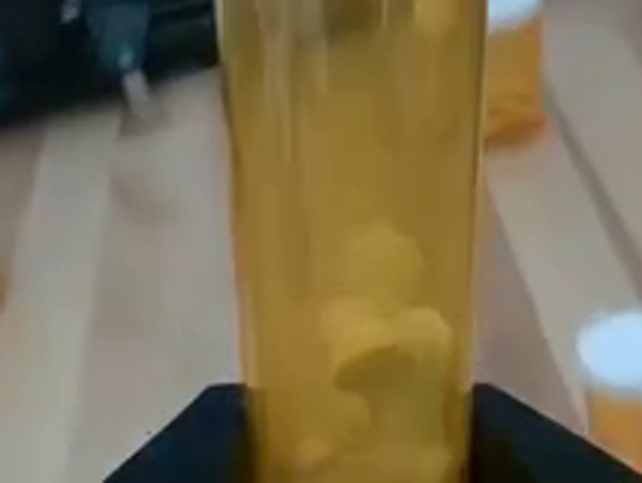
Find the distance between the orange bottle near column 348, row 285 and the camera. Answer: 83 mm
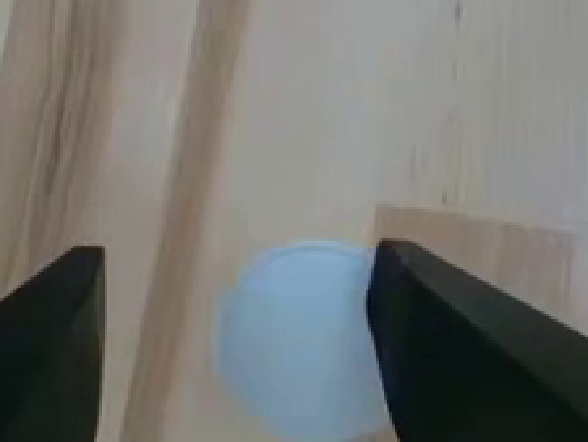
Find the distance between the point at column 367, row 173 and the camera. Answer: 177 mm
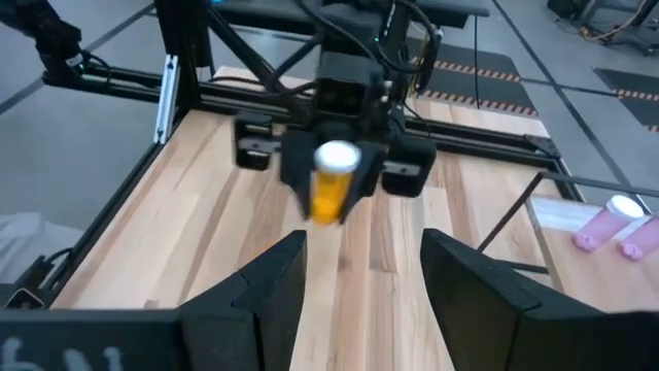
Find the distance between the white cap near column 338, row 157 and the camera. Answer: 222 mm
